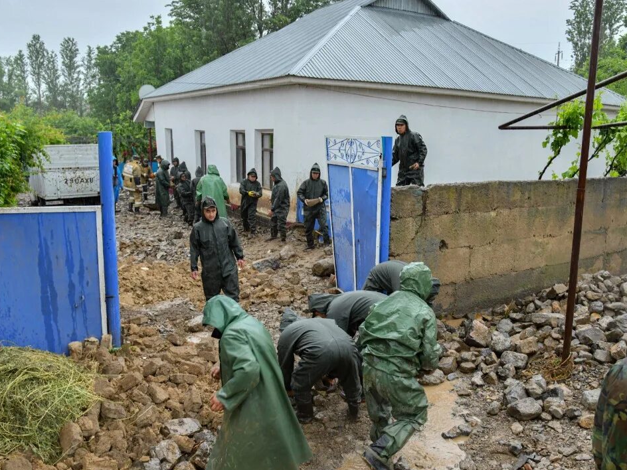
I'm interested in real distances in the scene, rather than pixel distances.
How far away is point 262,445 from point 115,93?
127 feet

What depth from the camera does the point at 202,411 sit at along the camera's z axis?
4.58 meters

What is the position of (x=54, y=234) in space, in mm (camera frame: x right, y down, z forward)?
(-2279, -6, 5173)

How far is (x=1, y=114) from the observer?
888cm

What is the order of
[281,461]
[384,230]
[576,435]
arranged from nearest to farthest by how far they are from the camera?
[281,461]
[576,435]
[384,230]

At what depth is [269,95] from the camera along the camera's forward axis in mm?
12322

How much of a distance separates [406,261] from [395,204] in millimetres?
696

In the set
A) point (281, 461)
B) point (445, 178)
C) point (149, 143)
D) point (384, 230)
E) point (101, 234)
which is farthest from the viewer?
point (149, 143)

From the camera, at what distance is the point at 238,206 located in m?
14.9

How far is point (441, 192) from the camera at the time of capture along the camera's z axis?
6.76 meters

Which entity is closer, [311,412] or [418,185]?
[311,412]

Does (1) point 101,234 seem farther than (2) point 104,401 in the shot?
Yes

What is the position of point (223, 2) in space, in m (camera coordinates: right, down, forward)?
(-4.88, -12.67, 31.86)

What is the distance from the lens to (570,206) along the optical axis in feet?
26.1

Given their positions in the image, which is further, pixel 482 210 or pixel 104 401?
pixel 482 210

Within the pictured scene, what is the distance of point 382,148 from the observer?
6.51m

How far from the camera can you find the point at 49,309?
5240 mm

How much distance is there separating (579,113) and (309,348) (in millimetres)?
6209

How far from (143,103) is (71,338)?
18.0m

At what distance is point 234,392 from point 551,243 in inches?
240

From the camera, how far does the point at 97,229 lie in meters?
5.31

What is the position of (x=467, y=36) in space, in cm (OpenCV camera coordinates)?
(458, -586, 1681)

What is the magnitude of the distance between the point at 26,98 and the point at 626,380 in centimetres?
8715
